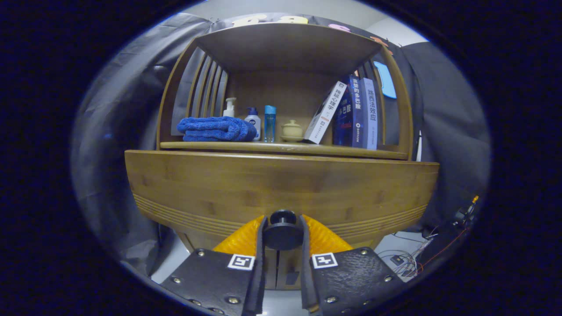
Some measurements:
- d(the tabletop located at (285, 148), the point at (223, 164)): 11.2 cm
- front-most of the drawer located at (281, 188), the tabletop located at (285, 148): the drawer
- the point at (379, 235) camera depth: 15.9 cm
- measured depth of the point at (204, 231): 15.3 cm
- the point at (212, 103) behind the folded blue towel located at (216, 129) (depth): 15.7 cm
